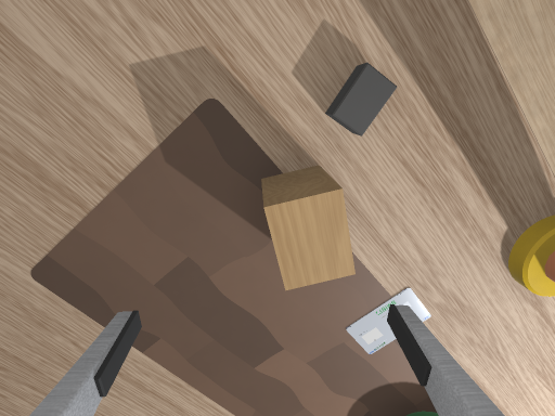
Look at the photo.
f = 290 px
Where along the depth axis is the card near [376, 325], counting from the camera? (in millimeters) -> 331 mm
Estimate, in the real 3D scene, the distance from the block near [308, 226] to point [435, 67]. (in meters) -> 0.175 m
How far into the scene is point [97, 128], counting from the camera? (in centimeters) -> 23.7 cm
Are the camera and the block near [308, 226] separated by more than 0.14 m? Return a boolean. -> true
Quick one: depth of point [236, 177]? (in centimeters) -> 26.0 cm
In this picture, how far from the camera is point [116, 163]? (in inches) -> 9.8 in
